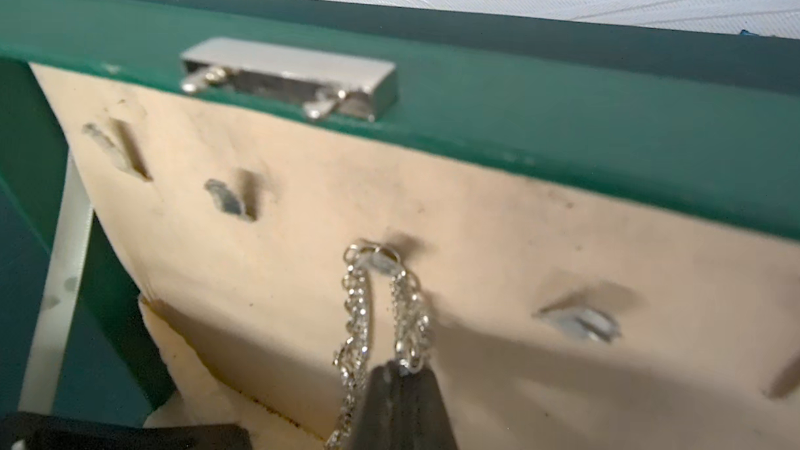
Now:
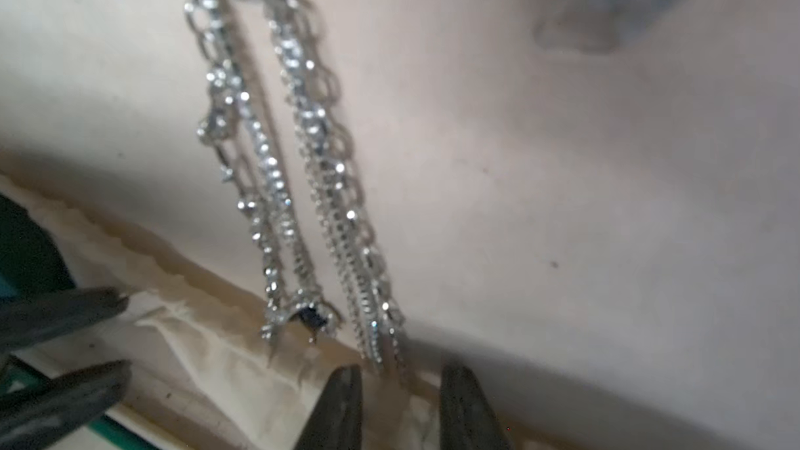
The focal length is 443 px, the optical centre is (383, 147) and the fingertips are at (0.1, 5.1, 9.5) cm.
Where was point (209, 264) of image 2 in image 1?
[293, 406]
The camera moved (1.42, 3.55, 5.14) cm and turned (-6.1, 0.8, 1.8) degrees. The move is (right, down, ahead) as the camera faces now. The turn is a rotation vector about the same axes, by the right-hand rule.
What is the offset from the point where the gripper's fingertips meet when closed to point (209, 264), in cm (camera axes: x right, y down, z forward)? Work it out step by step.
Same point in image 1: (293, 406)
Lens distortion: small
With the camera's turn undone = (293, 406) rotated by (6.1, -0.8, -1.8) degrees = (299, 349)
Disparity in x = 299 − 209 = 90 px
Pixels from centre = 299 − 383 = -84 px
Depth = (focal length × move right − pixels from centre × move ahead) ÷ disparity = (443 × 1.42 − (-84) × 5.14) ÷ 90 = (629.06 − (-431.76)) ÷ 90 = 1060.82 ÷ 90 = 11.8 cm
Right of the camera ≈ -4.7 cm
Down from the camera ≈ 2.9 cm
From the fingertips = (right, down, depth) − fingertips = (-4.7, 2.9, 11.8) − (0.1, 5.1, 9.5) = (-4.8, -2.2, 2.3) cm
Between the fingers? no
